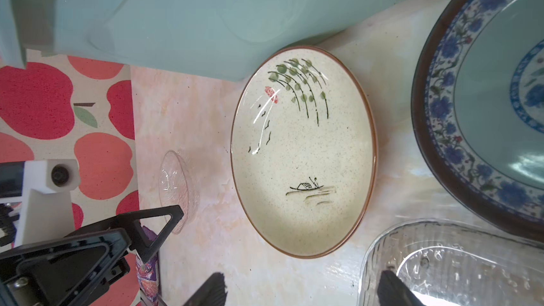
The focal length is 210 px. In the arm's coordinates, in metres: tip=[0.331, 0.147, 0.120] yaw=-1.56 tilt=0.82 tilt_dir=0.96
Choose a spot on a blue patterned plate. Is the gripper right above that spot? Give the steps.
Blue patterned plate: at (509, 82)
Spot straight below the gripper: (383, 224)
Offset right in the picture ≈ 0.072 m
Offset up in the picture ≈ 0.091 m
Picture right, in the arm's axes = (cos(yaw), sin(yaw)) = (cos(-1.56), sin(-1.56)) = (0.011, -1.000)
Picture up, in the arm's axes = (-sin(yaw), cos(yaw)) = (1.000, 0.011)
Move = offset right · picture right + offset up · picture up = 0.072 · (0.011, -1.000) + 0.091 · (1.000, 0.011) = (0.092, -0.071) m
Target = tip + move = (0.331, 0.147) + (0.092, -0.071) = (0.423, 0.076) m
Distance to move = √(0.092² + (-0.071)²) = 0.116 m
Lined up (within 0.02 m)? 0.116 ≥ 0.02, so no
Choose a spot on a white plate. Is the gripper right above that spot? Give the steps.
White plate: at (303, 154)
Spot straight below the gripper: (383, 224)
Offset right in the picture ≈ -0.083 m
Offset up in the picture ≈ 0.054 m
Picture right, in the arm's axes = (cos(yaw), sin(yaw)) = (cos(-1.56), sin(-1.56)) = (0.011, -1.000)
Picture up, in the arm's axes = (-sin(yaw), cos(yaw)) = (1.000, 0.011)
Move = offset right · picture right + offset up · picture up = -0.083 · (0.011, -1.000) + 0.054 · (1.000, 0.011) = (0.053, 0.084) m
Target = tip + move = (0.331, 0.147) + (0.053, 0.084) = (0.384, 0.231) m
Distance to move = √(0.053² + 0.084²) = 0.099 m
Lined up (within 0.02 m)? 0.099 ≥ 0.02, so no
